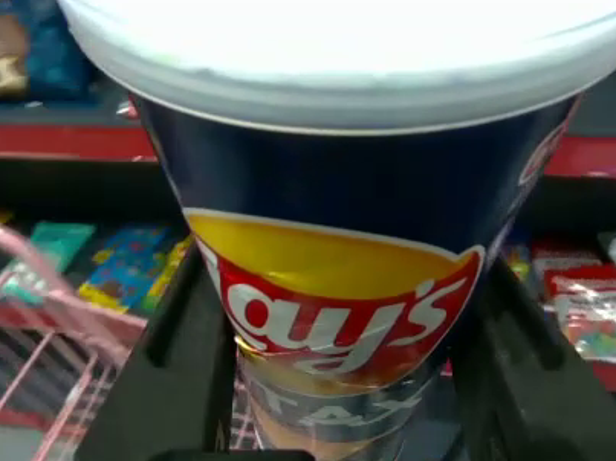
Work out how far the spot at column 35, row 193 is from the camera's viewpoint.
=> 42.7 inches
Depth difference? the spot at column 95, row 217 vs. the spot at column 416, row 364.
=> 39.1 inches
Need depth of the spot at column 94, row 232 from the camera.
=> 40.9 inches
